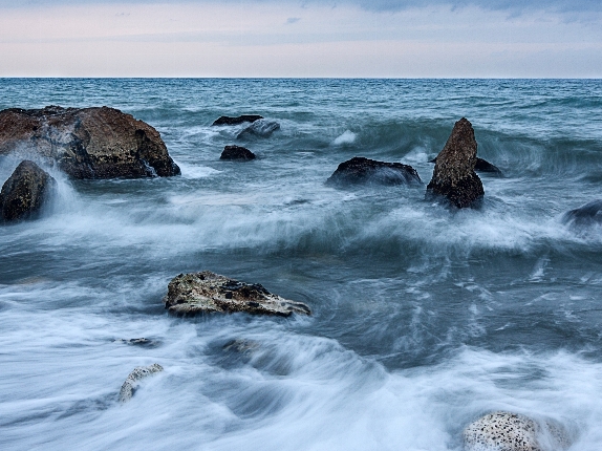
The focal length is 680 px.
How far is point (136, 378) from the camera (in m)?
3.996
